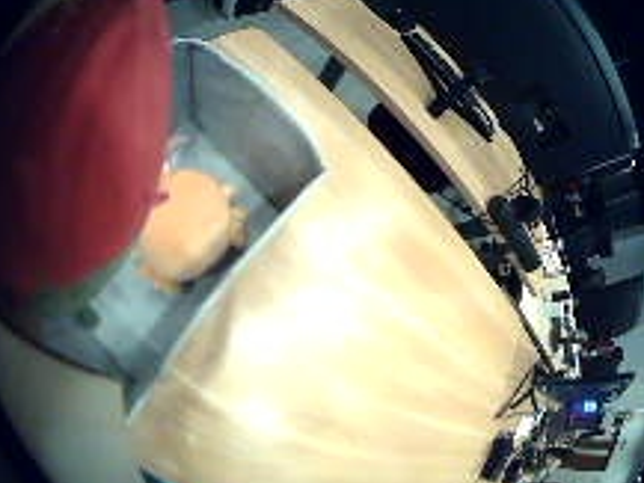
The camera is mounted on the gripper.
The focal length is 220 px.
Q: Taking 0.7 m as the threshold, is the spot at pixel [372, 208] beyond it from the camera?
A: no
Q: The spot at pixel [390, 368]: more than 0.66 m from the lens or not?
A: no
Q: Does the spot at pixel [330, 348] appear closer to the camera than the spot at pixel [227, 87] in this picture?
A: no
